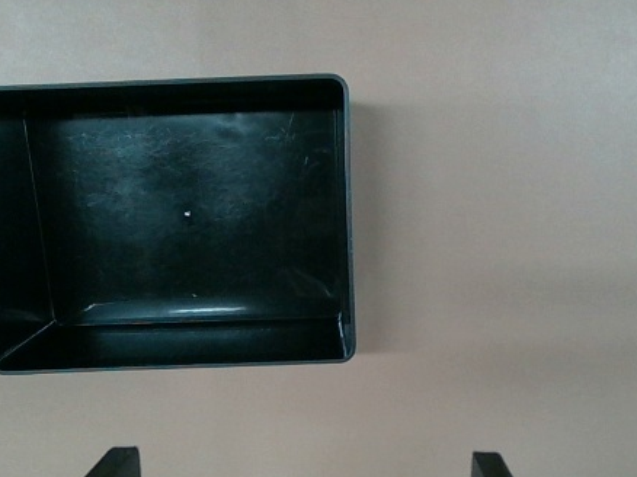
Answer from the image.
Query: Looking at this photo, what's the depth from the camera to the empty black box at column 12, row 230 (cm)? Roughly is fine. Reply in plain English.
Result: The camera sees the empty black box at column 12, row 230 at a depth of 53 cm.
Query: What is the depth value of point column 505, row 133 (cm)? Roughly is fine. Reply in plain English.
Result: Seen from the camera, point column 505, row 133 lies at a depth of 55 cm.
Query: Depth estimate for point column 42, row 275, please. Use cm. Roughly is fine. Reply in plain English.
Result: Point column 42, row 275 appears at a camera distance of 57 cm.
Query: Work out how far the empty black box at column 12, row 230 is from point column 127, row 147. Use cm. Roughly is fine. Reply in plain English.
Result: The empty black box at column 12, row 230 and point column 127, row 147 are 13 cm apart.
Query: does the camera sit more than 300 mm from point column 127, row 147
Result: Yes
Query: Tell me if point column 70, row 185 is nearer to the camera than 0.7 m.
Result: Yes
